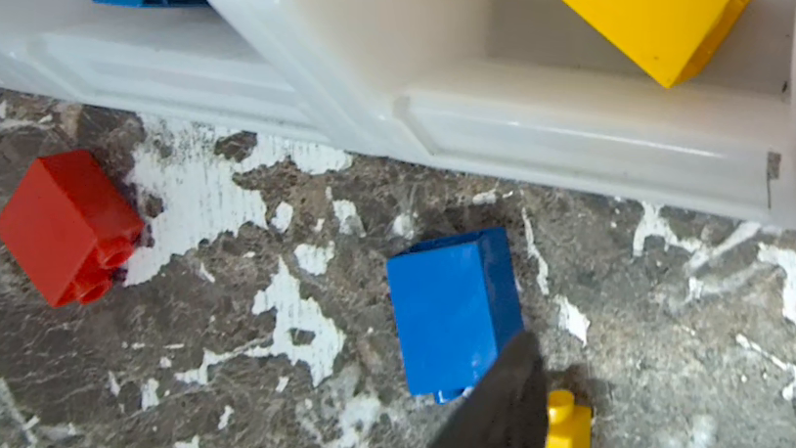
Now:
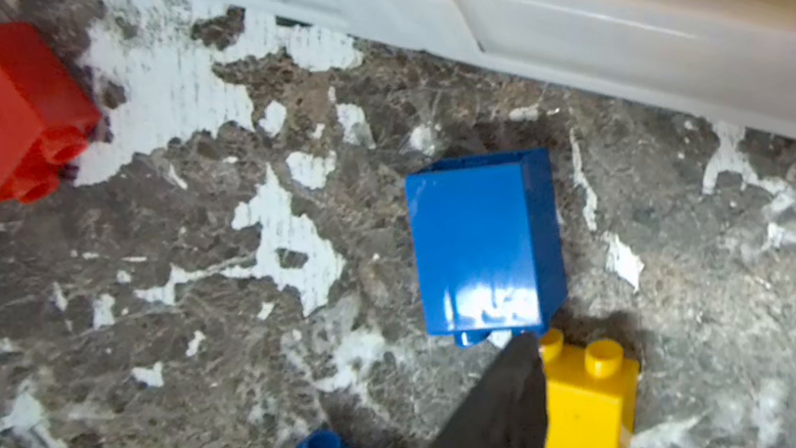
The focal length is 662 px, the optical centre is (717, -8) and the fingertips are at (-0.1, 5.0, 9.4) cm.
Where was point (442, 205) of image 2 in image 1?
[418, 282]
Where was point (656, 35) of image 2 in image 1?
[558, 135]
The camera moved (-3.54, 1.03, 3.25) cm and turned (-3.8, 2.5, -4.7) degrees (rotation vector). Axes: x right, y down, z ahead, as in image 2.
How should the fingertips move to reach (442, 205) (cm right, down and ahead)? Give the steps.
Same point in image 1: (418, 282)
Lens distortion: small
With the camera's turn undone = (418, 282) rotated by (3.8, -2.5, 4.7) degrees = (370, 210)
Disparity in x = 370 - 442 = -72 px
Pixels from centre = 370 - 717 = -347 px
Depth = (focal length * move right - pixels from centre * move ahead) / disparity = (662 * (-3.54) - (-347) * 3.25) / (-72) = (-2343.48 - (-1127.75)) / (-72) = -1215.73 / (-72) = 16.9 cm
Right of the camera ~ -7.0 cm
Down from the camera ~ 5.1 cm
From the fingertips = (right, down, depth) - fingertips = (-7.0, 5.1, 16.9) - (-0.1, 5.0, 9.4) = (-6.9, 0.1, 7.5) cm
Would the fingertips close on that exact spot? no
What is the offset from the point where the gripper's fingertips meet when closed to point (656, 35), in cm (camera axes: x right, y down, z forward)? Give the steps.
Same point in image 1: (558, 135)
Lens distortion: small
With the camera's turn undone = (558, 135) rotated by (3.8, -2.5, 4.7) degrees = (520, 76)
Disparity in x = 520 - 656 = -136 px
Pixels from centre = 520 - 717 = -197 px
Depth = (focal length * move right - pixels from centre * move ahead) / disparity = (662 * (-3.54) - (-197) * 3.25) / (-136) = (-2343.48 - (-640.25)) / (-136) = -1703.23 / (-136) = 12.5 cm
Right of the camera = (x - centre x) * depth / focal length = (656 - 717) * 12.5 / 662 = -1.2 cm
Down from the camera = (y - centre y) * depth / focal length = (35 - (-8)) * 12.5 / 662 = 0.8 cm
From the fingertips = (right, down, depth) - fingertips = (-1.2, 0.8, 12.5) - (-0.1, 5.0, 9.4) = (-1.1, -4.2, 3.1) cm
Would the fingertips close on that exact spot? no
